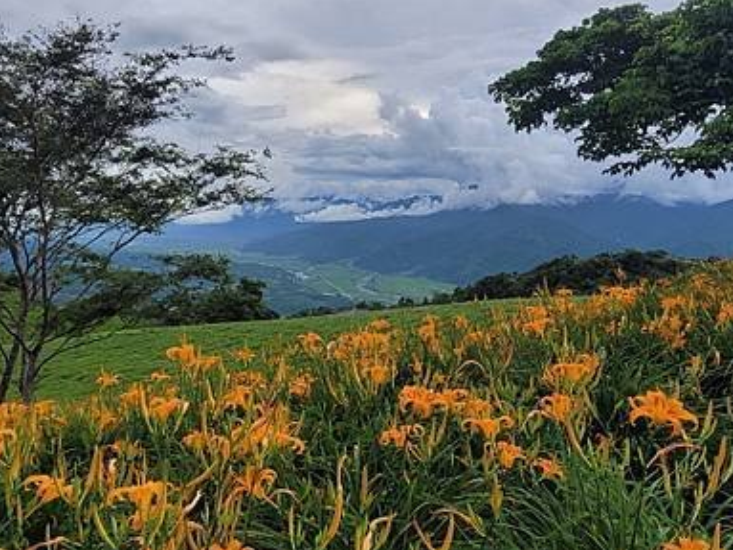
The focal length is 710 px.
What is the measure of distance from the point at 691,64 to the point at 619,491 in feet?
28.3

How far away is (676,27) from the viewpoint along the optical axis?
32.9ft

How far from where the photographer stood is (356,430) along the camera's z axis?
12.3 feet

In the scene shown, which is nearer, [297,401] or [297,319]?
[297,401]

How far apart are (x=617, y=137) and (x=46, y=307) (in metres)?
9.14

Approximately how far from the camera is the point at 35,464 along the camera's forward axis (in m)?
3.40

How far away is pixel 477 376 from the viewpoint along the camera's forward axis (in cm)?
474

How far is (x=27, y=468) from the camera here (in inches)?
128

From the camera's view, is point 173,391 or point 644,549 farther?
point 173,391

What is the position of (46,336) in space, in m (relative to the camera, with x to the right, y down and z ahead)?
(-5.02, 0.95, 11.18)

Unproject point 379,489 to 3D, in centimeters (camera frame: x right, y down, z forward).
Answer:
(6, 93, 314)

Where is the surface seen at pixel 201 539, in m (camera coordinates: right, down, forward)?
(-0.50, 0.79, 2.18)

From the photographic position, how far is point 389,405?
396cm

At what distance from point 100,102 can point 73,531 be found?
28.3 feet

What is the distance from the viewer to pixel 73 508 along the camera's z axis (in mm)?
2687

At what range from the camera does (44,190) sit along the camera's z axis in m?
10.0

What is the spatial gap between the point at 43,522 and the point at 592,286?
2072cm

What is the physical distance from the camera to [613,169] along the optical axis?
424 inches

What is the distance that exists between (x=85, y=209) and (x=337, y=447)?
8454mm

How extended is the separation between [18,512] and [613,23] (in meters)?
11.0

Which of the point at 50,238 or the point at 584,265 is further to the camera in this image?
the point at 584,265

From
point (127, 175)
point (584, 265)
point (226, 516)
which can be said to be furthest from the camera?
point (584, 265)

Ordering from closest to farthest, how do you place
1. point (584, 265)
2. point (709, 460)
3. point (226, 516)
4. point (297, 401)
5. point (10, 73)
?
1. point (226, 516)
2. point (709, 460)
3. point (297, 401)
4. point (10, 73)
5. point (584, 265)
